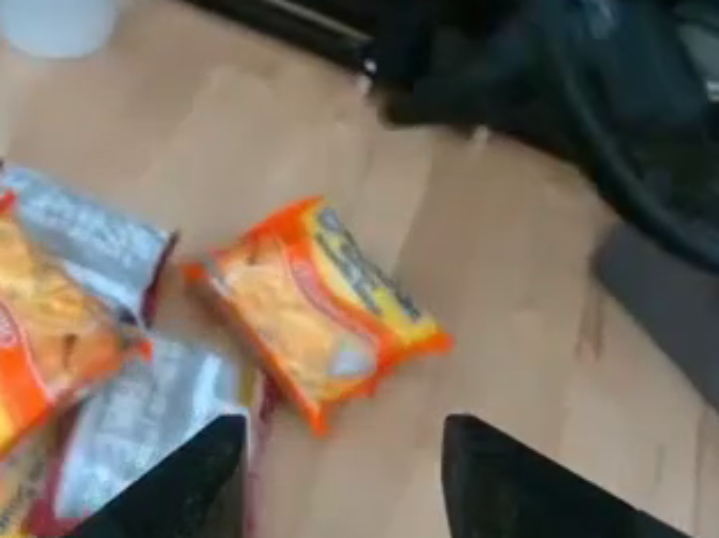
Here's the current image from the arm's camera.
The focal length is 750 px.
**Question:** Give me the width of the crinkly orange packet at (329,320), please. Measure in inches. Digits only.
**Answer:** 4.9

